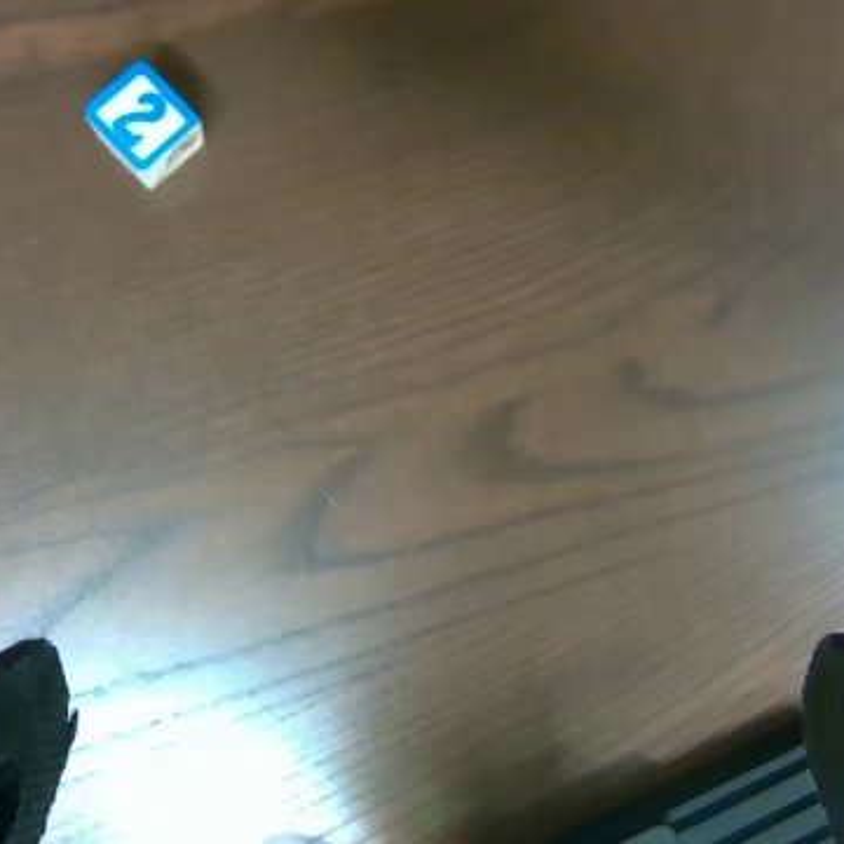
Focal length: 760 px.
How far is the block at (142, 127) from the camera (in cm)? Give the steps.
Real size: about 3.2 cm
Opposite edges: (112, 154), (179, 95)
Size in pixels = sqrt((179 - 112)^2 + (154 - 95)^2) = 89 px
Depth = focal length * real size / size in pixels = 760 * 3.2 / 89 = 27.3 cm
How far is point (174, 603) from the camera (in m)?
0.32
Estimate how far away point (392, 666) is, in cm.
33.9
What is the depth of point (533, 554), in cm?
35.1
